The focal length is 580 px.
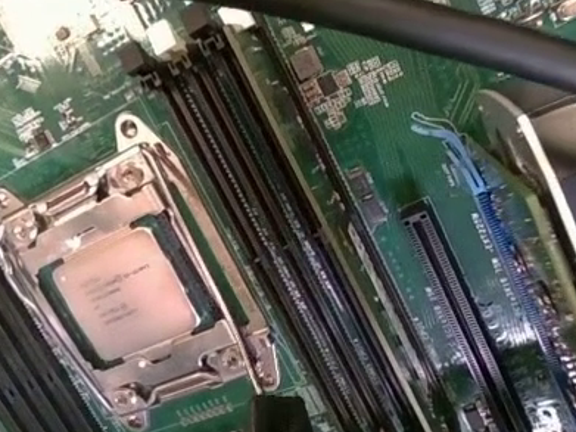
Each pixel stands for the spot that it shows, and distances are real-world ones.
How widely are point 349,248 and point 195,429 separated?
9.3 centimetres

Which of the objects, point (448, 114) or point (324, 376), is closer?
point (448, 114)

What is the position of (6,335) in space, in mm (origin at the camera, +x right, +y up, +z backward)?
(-105, -45, -206)

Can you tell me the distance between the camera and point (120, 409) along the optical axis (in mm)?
206

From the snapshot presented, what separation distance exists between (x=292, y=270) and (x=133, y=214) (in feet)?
0.172

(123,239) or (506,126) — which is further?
(123,239)

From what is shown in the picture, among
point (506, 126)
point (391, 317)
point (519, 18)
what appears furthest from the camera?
point (391, 317)

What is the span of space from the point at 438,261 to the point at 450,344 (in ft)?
0.103

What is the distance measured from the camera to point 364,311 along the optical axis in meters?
0.180

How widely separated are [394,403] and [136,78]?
0.427 feet

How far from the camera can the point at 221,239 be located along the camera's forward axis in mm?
182

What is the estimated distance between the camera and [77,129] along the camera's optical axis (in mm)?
182

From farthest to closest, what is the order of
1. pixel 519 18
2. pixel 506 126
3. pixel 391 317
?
1. pixel 391 317
2. pixel 519 18
3. pixel 506 126

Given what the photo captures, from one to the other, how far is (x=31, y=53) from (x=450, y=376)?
16.7 centimetres

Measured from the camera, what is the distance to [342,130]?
169mm

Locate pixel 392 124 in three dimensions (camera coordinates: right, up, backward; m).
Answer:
(0.029, 0.025, -0.167)

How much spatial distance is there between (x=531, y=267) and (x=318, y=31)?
83 mm

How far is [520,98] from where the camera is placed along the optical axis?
106 millimetres

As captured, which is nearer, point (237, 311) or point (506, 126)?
point (506, 126)

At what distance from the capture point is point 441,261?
0.168m

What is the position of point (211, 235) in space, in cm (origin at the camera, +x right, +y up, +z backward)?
(-2.4, -0.6, -18.1)

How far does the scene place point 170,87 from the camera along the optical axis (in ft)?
0.547

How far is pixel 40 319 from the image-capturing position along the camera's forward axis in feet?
0.676
